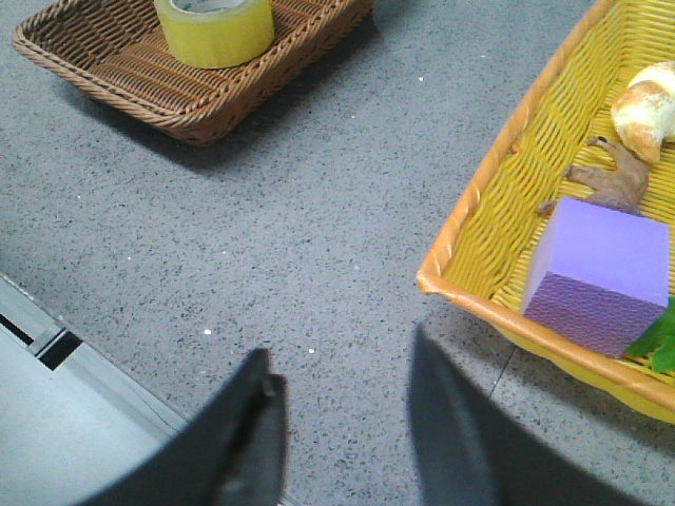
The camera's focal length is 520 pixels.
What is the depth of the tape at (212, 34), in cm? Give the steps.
Real size ≈ 10.5 cm
Edges: (165, 34), (273, 34)
Size in the image = 273 - 165 = 108 px
Distance from the camera = focal length * real size / size in the image = 520 * 10.5 / 108 = 50.6 cm
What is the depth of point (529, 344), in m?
0.270
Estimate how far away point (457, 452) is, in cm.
8.2
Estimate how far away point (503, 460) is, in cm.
6.9
